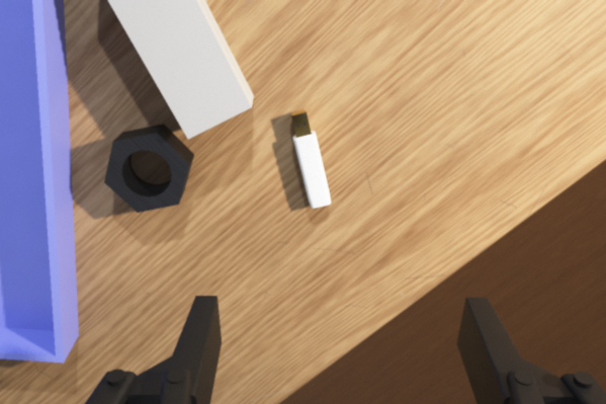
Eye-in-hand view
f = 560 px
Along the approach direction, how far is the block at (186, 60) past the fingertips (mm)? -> 120 millimetres
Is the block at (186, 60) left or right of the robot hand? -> left
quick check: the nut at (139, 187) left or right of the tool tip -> left
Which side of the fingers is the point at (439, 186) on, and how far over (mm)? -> right: 65 millimetres
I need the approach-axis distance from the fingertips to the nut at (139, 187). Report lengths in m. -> 0.13 metres
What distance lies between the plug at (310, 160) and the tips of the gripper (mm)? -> 137 millimetres
